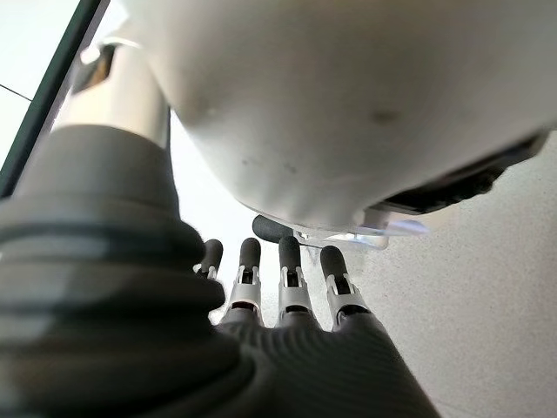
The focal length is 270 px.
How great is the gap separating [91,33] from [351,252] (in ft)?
2.766

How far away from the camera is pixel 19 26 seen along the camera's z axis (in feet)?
1.809

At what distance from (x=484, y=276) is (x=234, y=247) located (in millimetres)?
537

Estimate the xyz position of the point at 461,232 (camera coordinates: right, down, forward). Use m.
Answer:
(0.440, 0.084, 0.607)

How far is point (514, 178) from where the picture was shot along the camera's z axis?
60.0cm

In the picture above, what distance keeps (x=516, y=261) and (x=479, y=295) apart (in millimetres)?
101

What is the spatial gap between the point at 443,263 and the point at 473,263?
0.177ft

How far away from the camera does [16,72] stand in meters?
0.575

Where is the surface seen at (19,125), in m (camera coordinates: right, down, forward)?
(-0.528, -0.149, 0.615)

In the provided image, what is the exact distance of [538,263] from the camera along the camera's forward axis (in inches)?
22.22

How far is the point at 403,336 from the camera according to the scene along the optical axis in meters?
0.598

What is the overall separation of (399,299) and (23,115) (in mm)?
923

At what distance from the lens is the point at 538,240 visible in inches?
22.46

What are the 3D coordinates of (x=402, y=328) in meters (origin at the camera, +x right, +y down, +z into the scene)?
(0.308, 0.292, 0.601)

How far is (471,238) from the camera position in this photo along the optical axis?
60.0cm

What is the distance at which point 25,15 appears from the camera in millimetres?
556

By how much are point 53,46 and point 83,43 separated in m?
0.081

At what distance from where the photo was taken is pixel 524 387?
54.1 centimetres
